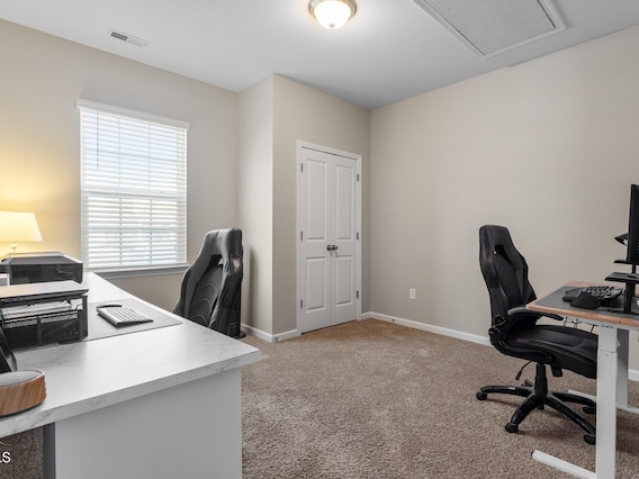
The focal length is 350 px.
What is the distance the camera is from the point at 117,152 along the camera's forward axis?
11.1 ft

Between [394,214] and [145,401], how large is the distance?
3.81 m

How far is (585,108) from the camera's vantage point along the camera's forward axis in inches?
113

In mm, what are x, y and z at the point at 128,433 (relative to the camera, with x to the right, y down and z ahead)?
(-458, 468, 870)

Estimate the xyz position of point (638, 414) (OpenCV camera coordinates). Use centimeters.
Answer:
(196, 108, 209)

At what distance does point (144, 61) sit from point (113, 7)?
2.79 feet

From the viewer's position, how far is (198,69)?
357 centimetres

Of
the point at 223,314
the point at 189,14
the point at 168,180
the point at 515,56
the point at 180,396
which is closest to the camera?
the point at 180,396

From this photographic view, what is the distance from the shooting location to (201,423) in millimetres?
976

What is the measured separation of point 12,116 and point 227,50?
5.81 ft

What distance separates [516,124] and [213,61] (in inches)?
116

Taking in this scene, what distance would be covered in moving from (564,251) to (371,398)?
213 centimetres

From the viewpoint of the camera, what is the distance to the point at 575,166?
293cm

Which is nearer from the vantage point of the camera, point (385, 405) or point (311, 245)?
point (385, 405)

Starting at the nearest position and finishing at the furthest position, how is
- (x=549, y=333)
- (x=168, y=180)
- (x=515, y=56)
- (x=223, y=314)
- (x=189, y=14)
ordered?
1. (x=223, y=314)
2. (x=549, y=333)
3. (x=189, y=14)
4. (x=515, y=56)
5. (x=168, y=180)

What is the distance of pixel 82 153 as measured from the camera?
10.5 feet

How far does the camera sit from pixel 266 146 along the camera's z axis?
377cm

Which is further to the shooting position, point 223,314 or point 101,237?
point 101,237

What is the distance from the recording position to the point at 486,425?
2.01 m

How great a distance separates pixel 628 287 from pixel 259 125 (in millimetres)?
3416

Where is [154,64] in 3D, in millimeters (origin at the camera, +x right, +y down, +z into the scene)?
(-1599, -1704, 3511)

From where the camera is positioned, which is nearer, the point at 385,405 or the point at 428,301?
the point at 385,405

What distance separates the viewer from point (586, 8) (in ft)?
7.97
